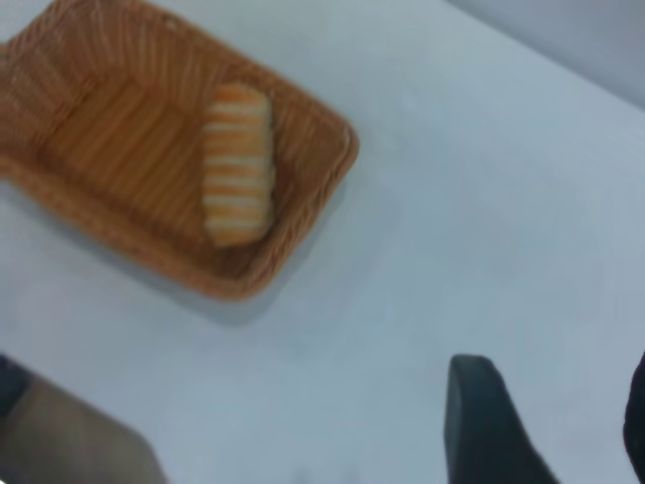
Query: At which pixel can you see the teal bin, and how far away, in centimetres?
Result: I'd need a view that shows the teal bin, and this one doesn't.
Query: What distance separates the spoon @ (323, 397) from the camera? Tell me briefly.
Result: I'd need a view that shows the spoon, and this one doesn't.
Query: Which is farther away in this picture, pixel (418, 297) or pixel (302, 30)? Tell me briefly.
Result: As for pixel (418, 297) and pixel (302, 30), the farther away is pixel (302, 30).
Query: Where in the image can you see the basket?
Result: (121, 131)
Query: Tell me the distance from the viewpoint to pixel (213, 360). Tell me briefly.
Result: Pixel (213, 360) has a depth from the camera of 53.1 cm.
